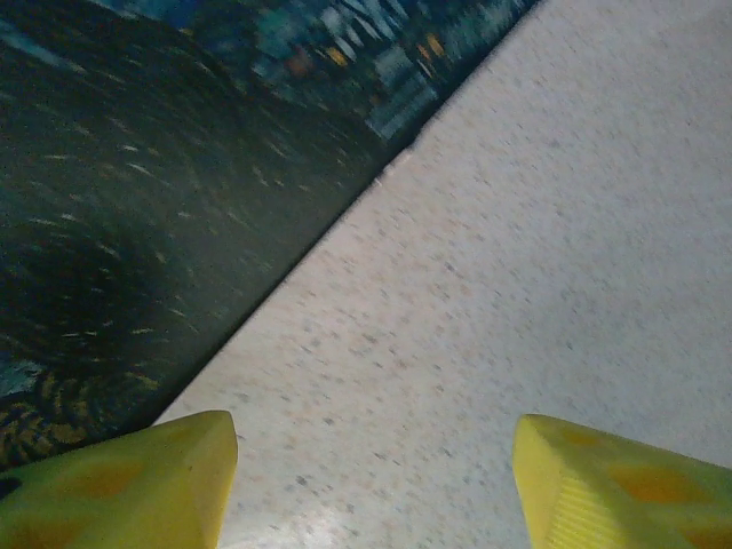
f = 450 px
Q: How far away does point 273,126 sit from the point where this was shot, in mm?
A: About 185 mm
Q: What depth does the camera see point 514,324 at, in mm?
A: About 258 mm
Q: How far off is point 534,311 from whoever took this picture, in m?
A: About 0.27 m
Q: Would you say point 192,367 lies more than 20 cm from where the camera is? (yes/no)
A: No
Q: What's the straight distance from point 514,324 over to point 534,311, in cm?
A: About 2 cm
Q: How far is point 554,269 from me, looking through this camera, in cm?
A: About 28 cm
